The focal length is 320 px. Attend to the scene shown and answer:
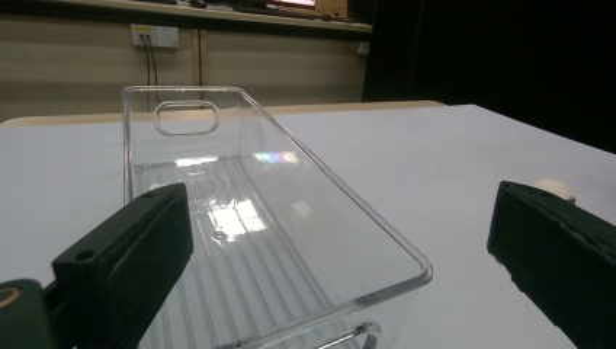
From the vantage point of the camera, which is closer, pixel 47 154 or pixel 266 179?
pixel 266 179

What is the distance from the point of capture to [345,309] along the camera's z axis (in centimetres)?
9.6

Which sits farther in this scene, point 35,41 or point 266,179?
point 35,41

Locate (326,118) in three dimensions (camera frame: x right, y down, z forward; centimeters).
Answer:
(2.7, -8.6, 48.2)

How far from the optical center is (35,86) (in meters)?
1.191

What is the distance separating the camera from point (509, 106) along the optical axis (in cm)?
104.1

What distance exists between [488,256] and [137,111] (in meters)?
0.316

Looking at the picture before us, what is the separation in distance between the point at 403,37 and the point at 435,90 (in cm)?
28.3

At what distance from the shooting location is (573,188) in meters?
0.373

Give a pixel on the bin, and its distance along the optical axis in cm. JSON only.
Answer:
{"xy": [276, 211], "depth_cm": 26.0}

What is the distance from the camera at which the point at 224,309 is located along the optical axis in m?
0.178

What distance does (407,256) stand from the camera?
127 mm

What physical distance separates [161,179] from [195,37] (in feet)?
4.238

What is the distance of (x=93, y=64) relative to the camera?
4.070 feet

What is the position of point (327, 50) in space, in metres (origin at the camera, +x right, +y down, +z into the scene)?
(0.103, -0.664, 1.680)

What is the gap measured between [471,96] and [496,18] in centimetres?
26.7

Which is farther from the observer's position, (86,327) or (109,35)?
(109,35)

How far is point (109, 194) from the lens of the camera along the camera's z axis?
0.845 ft
